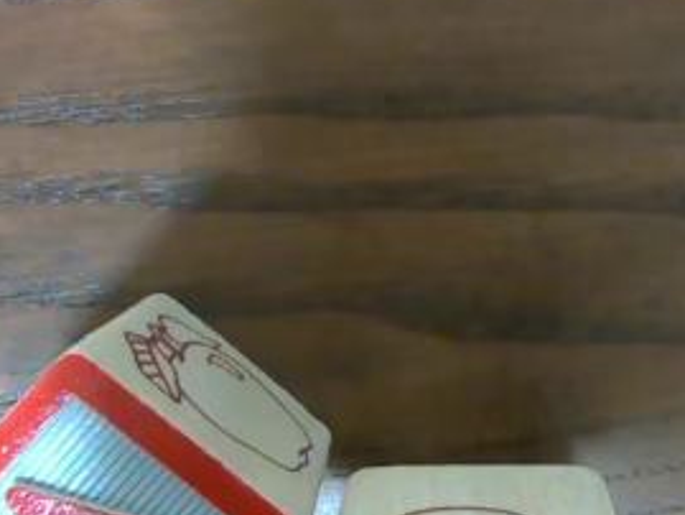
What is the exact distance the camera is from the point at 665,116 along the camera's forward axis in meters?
0.104

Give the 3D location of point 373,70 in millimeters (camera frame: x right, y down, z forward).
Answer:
(4, -23, 105)

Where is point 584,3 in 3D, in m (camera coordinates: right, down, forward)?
(0.031, -0.032, 0.103)

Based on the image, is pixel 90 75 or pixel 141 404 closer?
pixel 141 404

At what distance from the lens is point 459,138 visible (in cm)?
10.6

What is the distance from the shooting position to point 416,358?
110mm

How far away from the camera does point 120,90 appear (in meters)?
0.108

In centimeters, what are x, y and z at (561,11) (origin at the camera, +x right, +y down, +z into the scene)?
(2.8, -3.1, 10.3)

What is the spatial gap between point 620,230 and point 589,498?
0.037 meters

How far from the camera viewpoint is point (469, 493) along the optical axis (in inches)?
3.52

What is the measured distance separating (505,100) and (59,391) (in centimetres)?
6.2

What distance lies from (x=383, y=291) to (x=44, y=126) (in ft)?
0.151

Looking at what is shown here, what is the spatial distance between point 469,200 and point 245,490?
46mm

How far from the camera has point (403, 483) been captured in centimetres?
9.3

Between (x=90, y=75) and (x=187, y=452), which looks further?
(x=90, y=75)

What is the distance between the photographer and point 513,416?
0.110 m

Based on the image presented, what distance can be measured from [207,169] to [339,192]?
1.7 cm

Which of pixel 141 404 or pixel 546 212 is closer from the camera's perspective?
pixel 141 404

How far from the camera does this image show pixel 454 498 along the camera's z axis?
88 millimetres

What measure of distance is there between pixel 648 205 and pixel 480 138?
0.024m

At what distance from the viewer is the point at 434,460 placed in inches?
4.40
